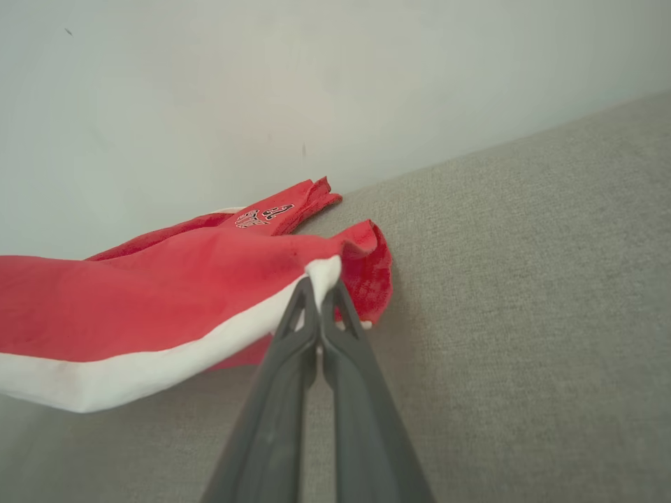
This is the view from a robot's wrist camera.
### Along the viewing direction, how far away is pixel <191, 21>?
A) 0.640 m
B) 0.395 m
B

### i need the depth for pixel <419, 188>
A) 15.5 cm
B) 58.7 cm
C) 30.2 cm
C

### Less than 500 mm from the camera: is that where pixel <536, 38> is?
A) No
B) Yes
B

